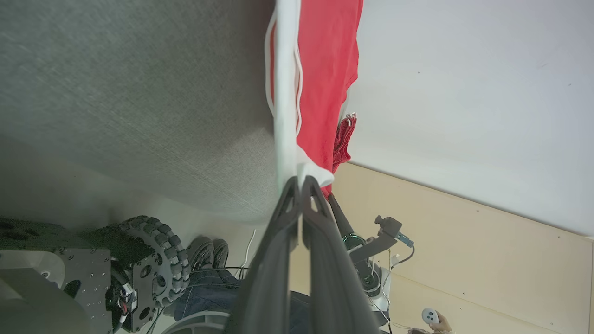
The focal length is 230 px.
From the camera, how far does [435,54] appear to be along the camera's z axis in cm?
67.6

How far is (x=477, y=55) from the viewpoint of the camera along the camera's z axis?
636 mm

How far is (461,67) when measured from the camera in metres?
0.66

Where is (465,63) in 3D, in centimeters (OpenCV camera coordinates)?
(50.9, -34.2, 65.9)

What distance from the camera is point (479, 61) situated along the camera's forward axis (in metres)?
0.65

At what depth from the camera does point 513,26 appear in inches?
21.23

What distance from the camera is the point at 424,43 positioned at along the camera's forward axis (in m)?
0.65

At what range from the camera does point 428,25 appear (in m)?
0.61

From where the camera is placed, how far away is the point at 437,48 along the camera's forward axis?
660 millimetres

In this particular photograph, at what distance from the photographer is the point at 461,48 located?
0.64 meters
